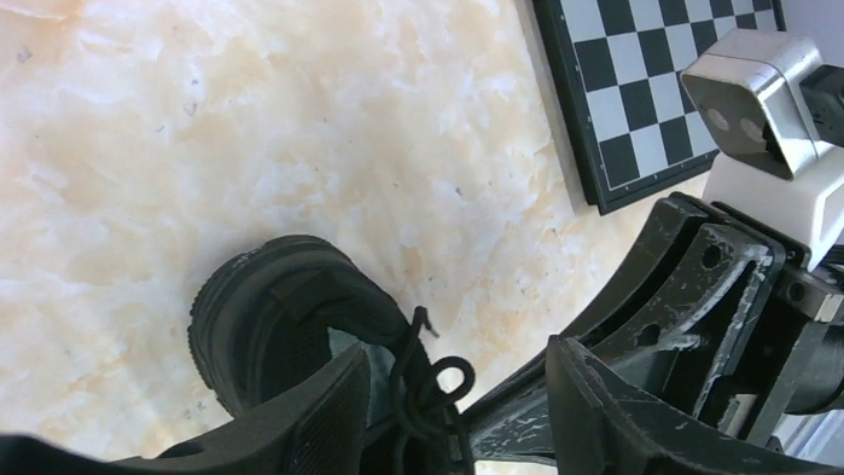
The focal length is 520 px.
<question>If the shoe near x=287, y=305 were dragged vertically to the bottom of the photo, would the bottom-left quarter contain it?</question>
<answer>Yes.</answer>
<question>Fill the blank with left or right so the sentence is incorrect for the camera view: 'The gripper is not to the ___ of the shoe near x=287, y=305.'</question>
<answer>Right.</answer>
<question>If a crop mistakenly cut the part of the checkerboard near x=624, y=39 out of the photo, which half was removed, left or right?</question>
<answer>Right.</answer>
